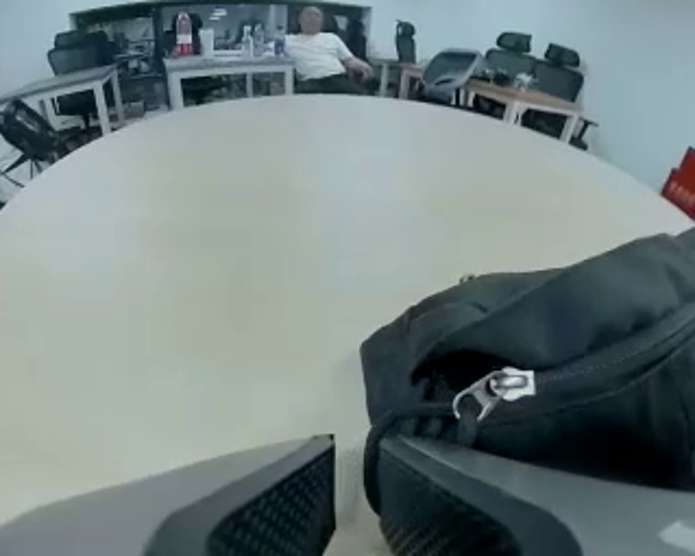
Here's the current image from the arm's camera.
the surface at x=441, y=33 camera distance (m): 3.62
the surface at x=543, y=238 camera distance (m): 0.34
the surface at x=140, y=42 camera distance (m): 2.95
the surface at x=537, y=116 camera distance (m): 2.50
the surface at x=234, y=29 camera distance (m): 3.27
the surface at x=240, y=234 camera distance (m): 0.28
